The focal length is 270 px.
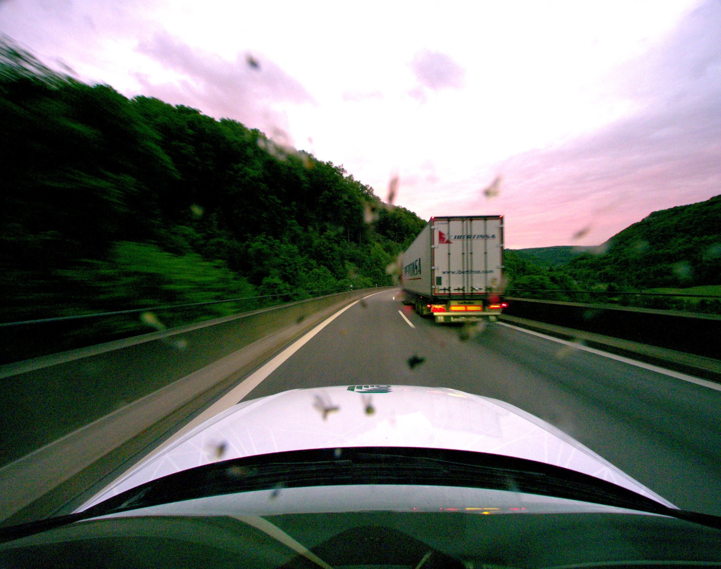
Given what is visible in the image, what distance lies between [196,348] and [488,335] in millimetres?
7495

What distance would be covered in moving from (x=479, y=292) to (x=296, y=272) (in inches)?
2801

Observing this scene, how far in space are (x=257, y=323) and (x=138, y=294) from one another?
30.0 feet

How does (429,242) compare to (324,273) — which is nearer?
(429,242)

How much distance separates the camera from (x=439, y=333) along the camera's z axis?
8397 millimetres

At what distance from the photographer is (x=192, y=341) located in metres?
4.44

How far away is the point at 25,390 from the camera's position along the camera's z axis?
2.28 m

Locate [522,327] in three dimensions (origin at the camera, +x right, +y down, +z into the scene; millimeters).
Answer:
(5479, 1525, 9410)

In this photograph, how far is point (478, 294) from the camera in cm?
879

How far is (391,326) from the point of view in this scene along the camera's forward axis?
9841 mm

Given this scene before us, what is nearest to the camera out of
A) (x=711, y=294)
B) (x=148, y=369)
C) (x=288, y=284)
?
(x=148, y=369)

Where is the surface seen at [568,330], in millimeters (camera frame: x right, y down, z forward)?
(5856, 1352, 7793)

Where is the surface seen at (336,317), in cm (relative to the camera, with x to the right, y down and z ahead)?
(-136, 159, 1260)

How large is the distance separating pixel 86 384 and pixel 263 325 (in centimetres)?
453

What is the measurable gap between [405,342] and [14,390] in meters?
6.22

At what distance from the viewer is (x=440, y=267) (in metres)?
8.87

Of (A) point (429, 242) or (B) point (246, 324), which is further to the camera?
(A) point (429, 242)

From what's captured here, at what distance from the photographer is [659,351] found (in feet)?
17.6

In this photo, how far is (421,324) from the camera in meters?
10.3

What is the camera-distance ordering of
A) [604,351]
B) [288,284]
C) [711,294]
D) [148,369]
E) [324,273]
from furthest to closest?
1. [324,273]
2. [288,284]
3. [604,351]
4. [711,294]
5. [148,369]

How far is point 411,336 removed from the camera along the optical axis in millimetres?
7988

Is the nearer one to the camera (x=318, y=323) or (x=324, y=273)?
(x=318, y=323)

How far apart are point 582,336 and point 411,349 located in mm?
4569
